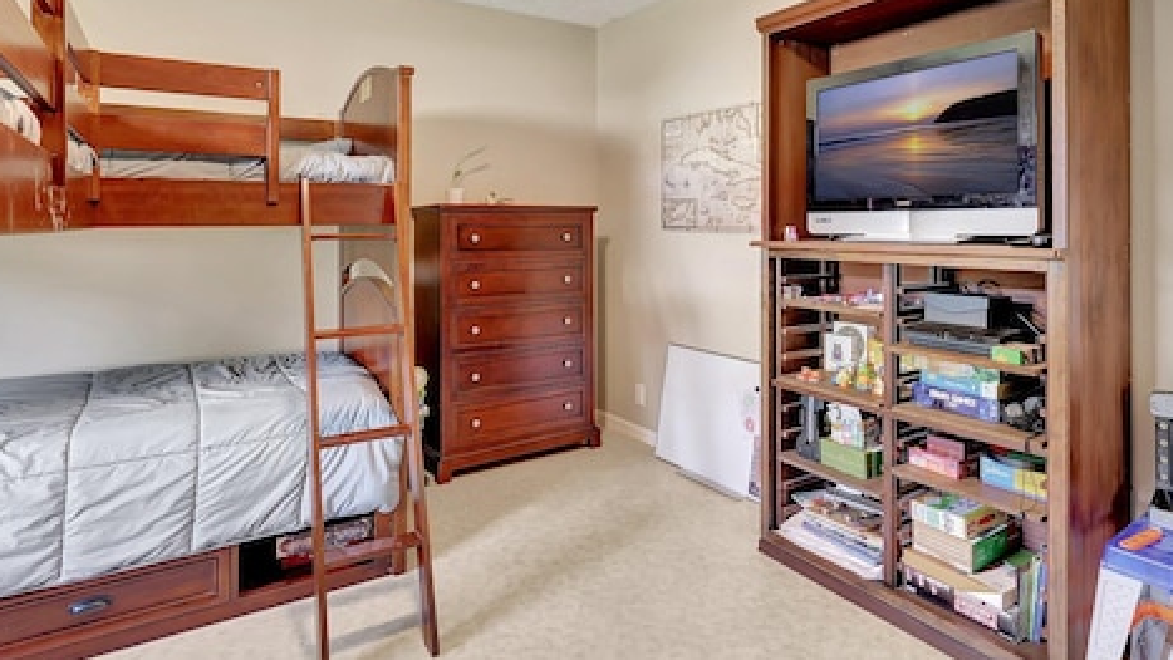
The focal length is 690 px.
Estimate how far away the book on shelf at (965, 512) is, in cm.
221.9
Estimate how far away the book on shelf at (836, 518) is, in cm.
255.9
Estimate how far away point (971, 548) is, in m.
2.195
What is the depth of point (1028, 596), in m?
2.031
